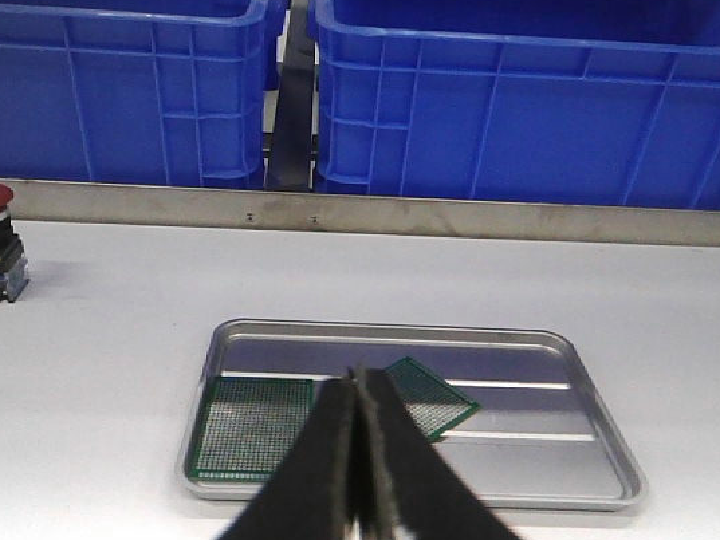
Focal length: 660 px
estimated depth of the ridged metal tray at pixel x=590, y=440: 37.8 cm
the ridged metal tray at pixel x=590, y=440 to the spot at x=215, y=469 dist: 20.6 cm
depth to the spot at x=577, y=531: 32.5 cm
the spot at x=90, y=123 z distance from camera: 53.4 cm
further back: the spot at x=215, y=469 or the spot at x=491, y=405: the spot at x=491, y=405
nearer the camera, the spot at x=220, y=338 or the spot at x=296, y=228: the spot at x=220, y=338
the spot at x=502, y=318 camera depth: 48.6 cm
